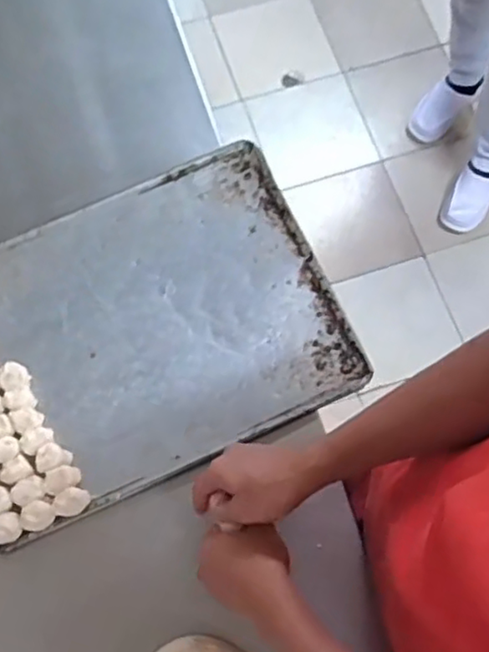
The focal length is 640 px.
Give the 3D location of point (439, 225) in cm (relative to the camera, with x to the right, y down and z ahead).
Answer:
(50.4, -25.1, 171.0)

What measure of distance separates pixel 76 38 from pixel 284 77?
3.566ft

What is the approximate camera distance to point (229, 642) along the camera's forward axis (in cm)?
60.7

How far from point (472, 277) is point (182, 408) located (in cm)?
117.7

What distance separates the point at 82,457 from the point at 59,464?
0.088ft

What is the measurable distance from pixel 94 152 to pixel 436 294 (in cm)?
107.2

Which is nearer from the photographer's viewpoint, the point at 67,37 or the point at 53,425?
the point at 53,425

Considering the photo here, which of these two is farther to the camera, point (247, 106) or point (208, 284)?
point (247, 106)

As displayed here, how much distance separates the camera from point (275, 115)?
1882mm

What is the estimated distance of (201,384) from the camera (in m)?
0.717

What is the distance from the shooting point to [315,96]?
1.881 metres

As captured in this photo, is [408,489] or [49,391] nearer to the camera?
[408,489]

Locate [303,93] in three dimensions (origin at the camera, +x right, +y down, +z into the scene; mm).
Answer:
(165, -632, 1883)

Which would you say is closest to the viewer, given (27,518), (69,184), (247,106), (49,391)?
(27,518)

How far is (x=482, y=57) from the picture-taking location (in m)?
1.757

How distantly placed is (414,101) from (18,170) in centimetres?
137.2

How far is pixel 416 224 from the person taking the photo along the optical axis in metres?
1.724

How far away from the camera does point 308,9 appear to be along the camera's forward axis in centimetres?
191.4

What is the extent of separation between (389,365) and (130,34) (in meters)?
1.006

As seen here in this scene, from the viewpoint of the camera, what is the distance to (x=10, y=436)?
670 mm

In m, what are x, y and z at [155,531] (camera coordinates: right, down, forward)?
(-0.094, 0.216, 0.652)

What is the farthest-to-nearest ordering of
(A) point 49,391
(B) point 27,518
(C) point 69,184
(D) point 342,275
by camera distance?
(D) point 342,275 > (C) point 69,184 > (A) point 49,391 > (B) point 27,518

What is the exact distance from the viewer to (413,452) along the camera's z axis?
20.09 inches
